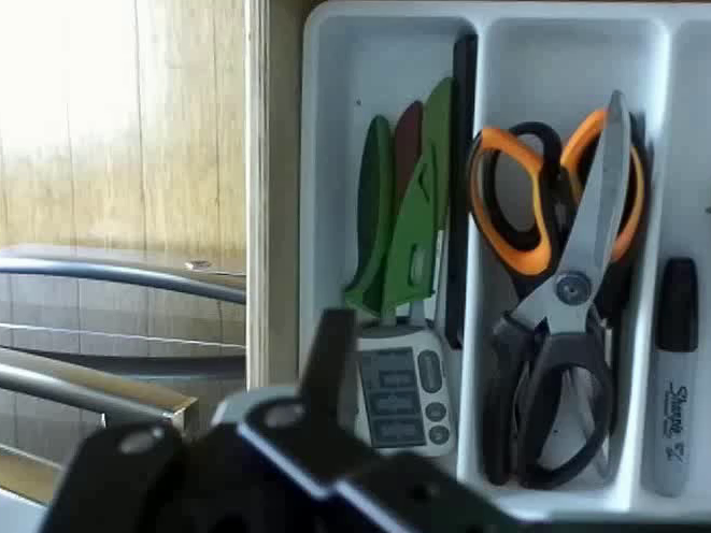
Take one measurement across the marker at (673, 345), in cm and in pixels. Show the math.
True span ≈ 13.8 cm
Edges: (665, 495), (679, 258)
Span in pixels = √((679 - 665)² + (495 - 258)²) = 237 px
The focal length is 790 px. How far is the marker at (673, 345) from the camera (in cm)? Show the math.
Distance from the camera = focal length · true span / span in pixels = 790 · 13.8 / 237 = 46.0 cm
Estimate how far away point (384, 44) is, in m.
0.458
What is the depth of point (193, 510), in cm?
11.0
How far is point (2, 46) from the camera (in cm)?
136.7
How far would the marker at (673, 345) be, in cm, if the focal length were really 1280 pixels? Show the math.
Distance from the camera = focal length · true span / span in pixels = 1280 · 13.8 / 237 = 74.5 cm
